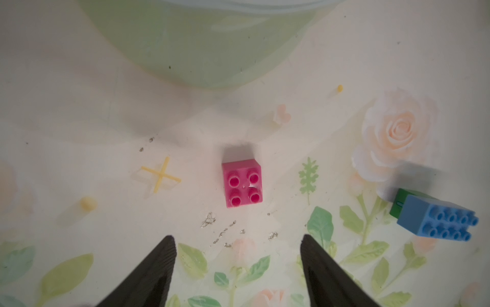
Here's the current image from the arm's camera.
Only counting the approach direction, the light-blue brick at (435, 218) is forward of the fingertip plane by 5.3 centimeters.
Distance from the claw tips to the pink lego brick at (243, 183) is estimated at 5.3 centimeters.
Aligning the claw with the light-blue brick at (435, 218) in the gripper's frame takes 18.3 centimeters to the right and 3.8 centimeters down.
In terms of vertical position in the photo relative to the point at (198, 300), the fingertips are further up.
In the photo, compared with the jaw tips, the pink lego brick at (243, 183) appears higher.
